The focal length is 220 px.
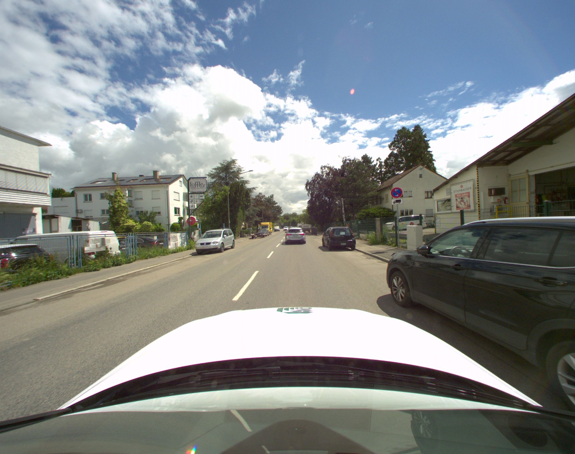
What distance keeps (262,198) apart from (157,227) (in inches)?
1517

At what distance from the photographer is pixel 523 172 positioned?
14.1m

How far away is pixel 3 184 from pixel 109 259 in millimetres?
12180

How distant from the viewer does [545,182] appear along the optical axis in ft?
49.2

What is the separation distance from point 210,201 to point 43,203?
1758cm

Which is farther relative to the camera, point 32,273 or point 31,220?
point 31,220

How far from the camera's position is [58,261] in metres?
8.42

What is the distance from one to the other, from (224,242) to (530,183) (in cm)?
2056

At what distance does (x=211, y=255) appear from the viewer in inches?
514

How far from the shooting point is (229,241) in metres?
16.5

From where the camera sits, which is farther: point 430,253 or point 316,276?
point 316,276

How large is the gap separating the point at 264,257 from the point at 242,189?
2373 centimetres

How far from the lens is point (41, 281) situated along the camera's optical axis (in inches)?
289

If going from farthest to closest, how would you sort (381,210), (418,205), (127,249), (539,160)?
1. (418,205)
2. (381,210)
3. (539,160)
4. (127,249)

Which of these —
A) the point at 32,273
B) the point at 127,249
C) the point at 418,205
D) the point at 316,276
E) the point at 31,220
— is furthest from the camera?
the point at 418,205

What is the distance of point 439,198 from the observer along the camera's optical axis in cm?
1946

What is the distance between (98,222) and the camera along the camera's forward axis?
3261 centimetres

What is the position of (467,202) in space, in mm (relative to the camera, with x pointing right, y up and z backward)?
(13165, 1712, -16097)

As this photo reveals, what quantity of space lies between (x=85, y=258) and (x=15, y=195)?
12.4 m

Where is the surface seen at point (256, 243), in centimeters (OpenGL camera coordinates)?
(-354, -175, -2204)

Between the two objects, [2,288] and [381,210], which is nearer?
[2,288]

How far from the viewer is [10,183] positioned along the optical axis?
14.8 metres

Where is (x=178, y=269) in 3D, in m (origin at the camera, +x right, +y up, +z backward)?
(-4.47, -1.73, -8.54)
